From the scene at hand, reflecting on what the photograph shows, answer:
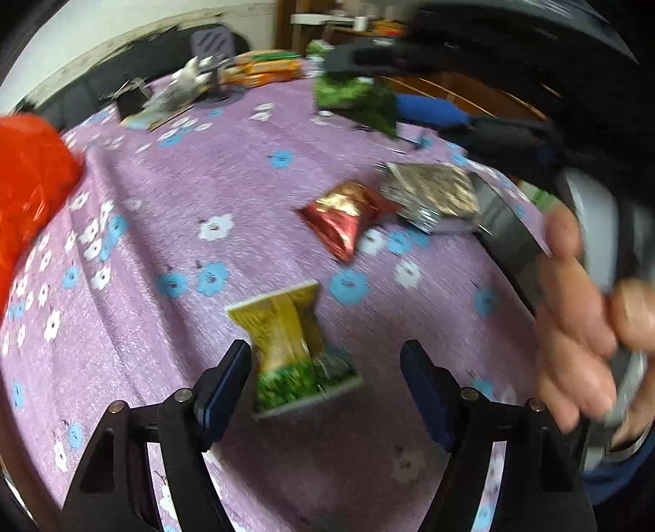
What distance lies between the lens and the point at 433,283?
0.17m

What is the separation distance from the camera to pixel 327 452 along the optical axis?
0.342 ft

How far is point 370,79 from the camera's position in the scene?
0.306 ft

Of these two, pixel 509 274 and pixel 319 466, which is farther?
pixel 509 274

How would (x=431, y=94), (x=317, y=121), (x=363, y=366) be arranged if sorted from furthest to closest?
(x=431, y=94) → (x=317, y=121) → (x=363, y=366)

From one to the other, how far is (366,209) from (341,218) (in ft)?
0.07

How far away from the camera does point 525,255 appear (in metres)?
0.19

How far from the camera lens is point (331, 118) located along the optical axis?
0.28 m

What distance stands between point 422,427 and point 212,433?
0.11m

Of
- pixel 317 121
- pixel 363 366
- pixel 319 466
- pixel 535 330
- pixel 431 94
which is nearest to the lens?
pixel 319 466

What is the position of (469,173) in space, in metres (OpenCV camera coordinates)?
(0.160, -0.107, 0.240)

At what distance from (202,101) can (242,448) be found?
1.413 feet

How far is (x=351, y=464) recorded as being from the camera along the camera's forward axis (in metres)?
0.10

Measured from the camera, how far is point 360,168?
0.23m

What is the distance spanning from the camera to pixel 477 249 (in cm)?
18.9

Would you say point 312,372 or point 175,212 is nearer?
point 312,372

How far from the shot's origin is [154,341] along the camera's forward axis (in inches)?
4.65

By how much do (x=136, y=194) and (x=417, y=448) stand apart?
29.4cm

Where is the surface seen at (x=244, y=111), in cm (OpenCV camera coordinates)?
(-10.7, -20.1, 27.1)

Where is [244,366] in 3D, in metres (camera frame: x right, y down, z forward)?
(-0.037, 0.044, 0.101)

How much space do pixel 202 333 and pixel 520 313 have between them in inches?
9.34
